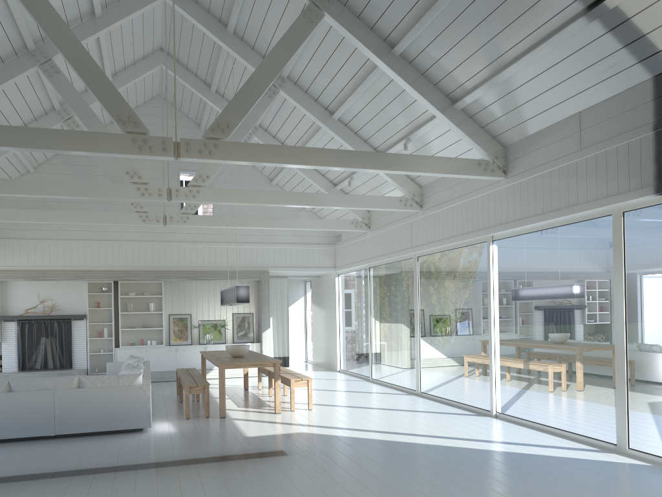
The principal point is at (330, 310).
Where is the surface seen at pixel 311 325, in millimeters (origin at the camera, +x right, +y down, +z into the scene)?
(-594, 443, 17156)

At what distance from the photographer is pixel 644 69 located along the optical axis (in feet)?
16.6

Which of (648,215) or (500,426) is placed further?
(500,426)

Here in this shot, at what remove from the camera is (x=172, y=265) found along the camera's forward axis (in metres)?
12.6

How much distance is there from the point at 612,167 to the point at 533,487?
10.4 ft

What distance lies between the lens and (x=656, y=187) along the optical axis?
16.6 feet

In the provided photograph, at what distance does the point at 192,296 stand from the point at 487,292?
24.8ft

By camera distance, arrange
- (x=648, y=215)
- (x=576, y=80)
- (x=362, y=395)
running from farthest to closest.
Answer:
(x=362, y=395) → (x=576, y=80) → (x=648, y=215)

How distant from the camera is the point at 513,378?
23.7 ft

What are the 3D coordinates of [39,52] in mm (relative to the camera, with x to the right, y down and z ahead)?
(-3923, -3477, 7659)

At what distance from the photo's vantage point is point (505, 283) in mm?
7353

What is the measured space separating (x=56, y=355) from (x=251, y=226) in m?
5.28

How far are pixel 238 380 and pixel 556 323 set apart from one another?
758cm

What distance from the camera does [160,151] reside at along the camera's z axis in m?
5.90

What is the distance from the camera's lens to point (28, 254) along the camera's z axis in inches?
462

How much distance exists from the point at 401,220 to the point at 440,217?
1.40 m

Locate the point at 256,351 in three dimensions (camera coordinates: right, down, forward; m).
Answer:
(-1.73, 0.93, 13.23)

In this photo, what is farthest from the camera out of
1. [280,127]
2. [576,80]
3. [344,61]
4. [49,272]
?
[49,272]

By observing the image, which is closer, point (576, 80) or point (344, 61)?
point (576, 80)

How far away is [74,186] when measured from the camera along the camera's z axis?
777 cm

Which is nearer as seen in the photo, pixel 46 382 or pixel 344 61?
pixel 46 382

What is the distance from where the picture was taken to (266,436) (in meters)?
6.67

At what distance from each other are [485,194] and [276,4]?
3.65m
